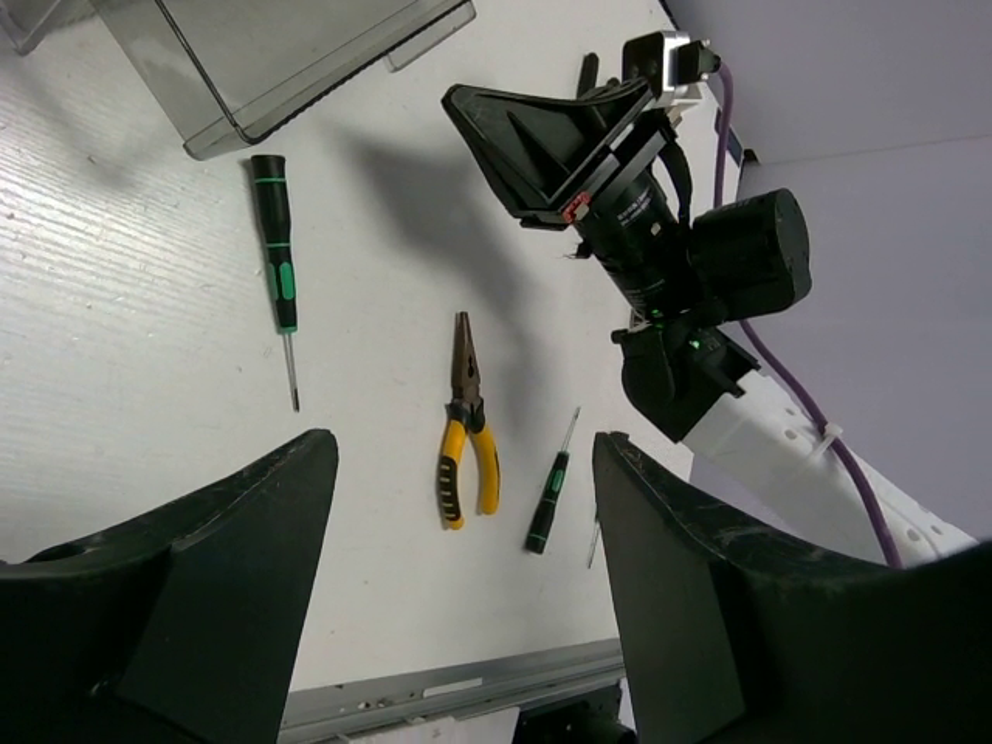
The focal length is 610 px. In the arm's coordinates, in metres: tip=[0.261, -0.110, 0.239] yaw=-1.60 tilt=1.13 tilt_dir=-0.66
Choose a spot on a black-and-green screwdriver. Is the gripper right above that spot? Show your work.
Black-and-green screwdriver: pixel (279, 256)
Spot straight below the gripper: (112, 393)
Error right in the picture ≈ 0.083 m
Error up in the picture ≈ 0.072 m
Picture right, in the arm's axes = (cos(yaw), sin(yaw)) = (cos(-1.60), sin(-1.60)) = (-0.029, -1.000)
Picture up, in the arm's axes = (-sin(yaw), cos(yaw)) = (1.000, -0.029)
Move = error right * picture right + error up * picture up = 0.083 * (-0.029, -1.000) + 0.072 * (1.000, -0.029) = (0.070, -0.085) m
New position = tip + move = (0.261, -0.110) + (0.070, -0.085) = (0.331, -0.195) m
Length of the move = sqrt(0.070^2 + (-0.085)^2) = 0.110 m
Lined up (within 0.02 m)? 0.110 >= 0.02, so no
